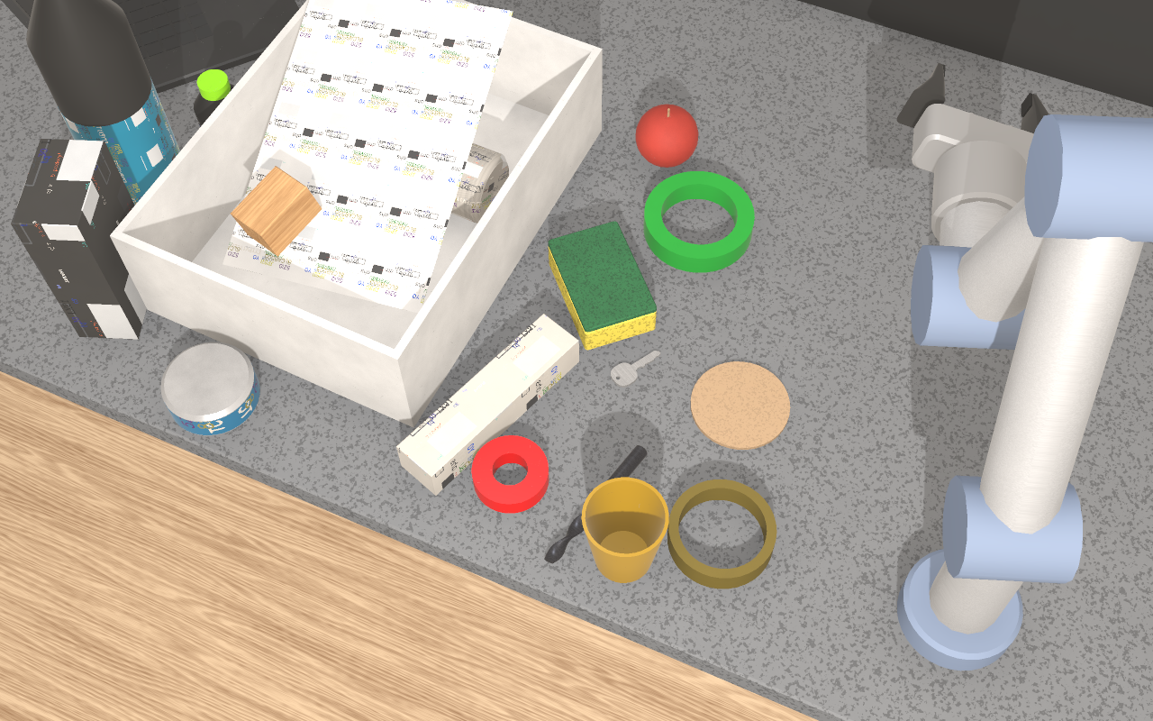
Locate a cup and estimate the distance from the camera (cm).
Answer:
(624, 527), 116.6 cm

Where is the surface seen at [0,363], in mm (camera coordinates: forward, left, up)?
(1281, 553, -3)

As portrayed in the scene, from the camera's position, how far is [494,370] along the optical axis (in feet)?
3.991

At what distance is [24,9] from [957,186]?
2.969 feet

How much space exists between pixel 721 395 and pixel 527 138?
0.366 metres

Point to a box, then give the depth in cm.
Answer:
(488,404), 119.8 cm

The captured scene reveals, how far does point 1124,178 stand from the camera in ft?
2.518

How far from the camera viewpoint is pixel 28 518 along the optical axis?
2.032 meters

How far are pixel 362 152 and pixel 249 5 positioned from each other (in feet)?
1.195

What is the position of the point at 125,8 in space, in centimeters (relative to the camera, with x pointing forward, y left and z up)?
(150.3, 50.8, 39.7)

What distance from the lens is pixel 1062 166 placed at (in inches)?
30.29

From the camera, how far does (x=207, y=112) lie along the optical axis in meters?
1.323

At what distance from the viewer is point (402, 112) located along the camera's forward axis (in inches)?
49.24

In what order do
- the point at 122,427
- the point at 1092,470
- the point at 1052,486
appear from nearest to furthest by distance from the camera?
the point at 1052,486 < the point at 1092,470 < the point at 122,427

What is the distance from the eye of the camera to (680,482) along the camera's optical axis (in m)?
1.199

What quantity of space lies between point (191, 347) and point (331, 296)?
0.144 m

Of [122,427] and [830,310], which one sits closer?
[830,310]

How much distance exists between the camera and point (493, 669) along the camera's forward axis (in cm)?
190.1

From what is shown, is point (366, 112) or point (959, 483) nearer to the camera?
point (959, 483)
